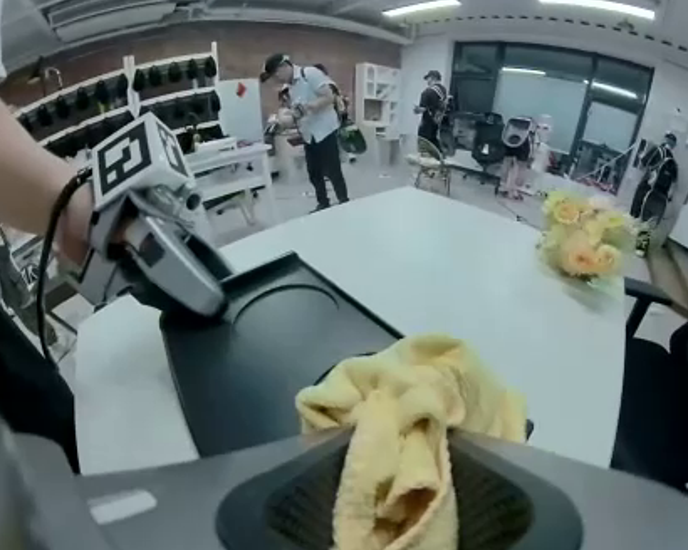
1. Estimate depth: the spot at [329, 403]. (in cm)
9.9 centimetres, roughly.
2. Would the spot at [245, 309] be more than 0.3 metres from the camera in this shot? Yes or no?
no
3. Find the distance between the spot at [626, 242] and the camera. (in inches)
It's roughly 8.6 inches from the lens.
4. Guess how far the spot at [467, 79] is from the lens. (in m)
Depth: 3.659 metres.
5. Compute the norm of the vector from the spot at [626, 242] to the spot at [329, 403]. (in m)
About 0.435 metres apart.
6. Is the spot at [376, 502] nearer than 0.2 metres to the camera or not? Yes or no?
yes
